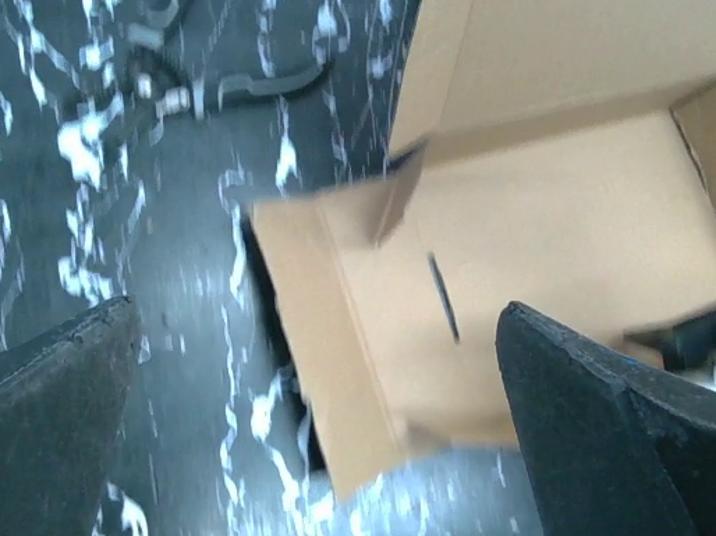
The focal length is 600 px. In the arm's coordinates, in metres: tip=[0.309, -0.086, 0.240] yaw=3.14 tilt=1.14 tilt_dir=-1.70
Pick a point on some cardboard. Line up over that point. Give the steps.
Cardboard: pixel (589, 199)
Where the gripper would land: (220, 357)
Gap right in the picture ~ 0.270 m
Gap up in the picture ~ 0.120 m
Picture right, in the arm's axes = (cos(yaw), sin(yaw)) = (cos(3.14), sin(3.14)) = (-1.000, 0.002)
Picture up, in the arm's axes = (-sin(yaw), cos(yaw)) = (-0.002, -1.000)
Move = gap right * picture right + gap up * picture up = 0.270 * (-1.000, 0.002) + 0.120 * (-0.002, -1.000) = (-0.270, -0.119) m
New position = tip + move = (0.309, -0.086) + (-0.270, -0.119) = (0.039, -0.205) m
Length of the move = sqrt((-0.270)**2 + (-0.119)**2) = 0.295 m
Lined up to begin with (within 0.02 m)? 0.295 >= 0.02, so no
